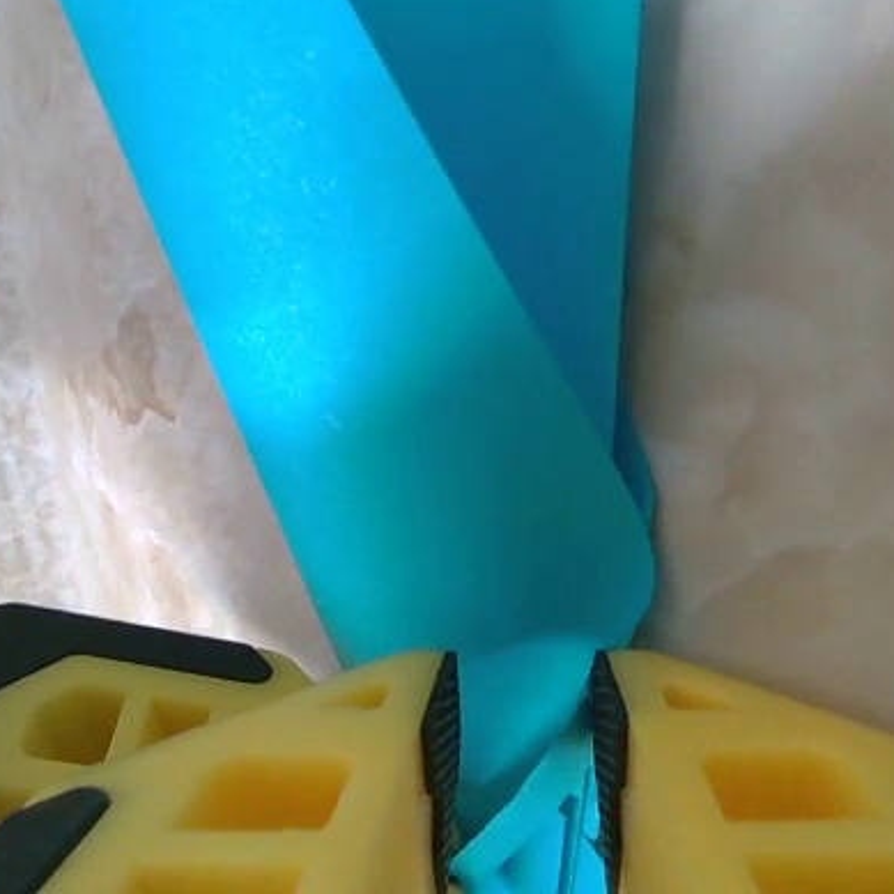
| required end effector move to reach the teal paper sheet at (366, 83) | 15 millimetres left, 58 millimetres up, 20 millimetres forward. |
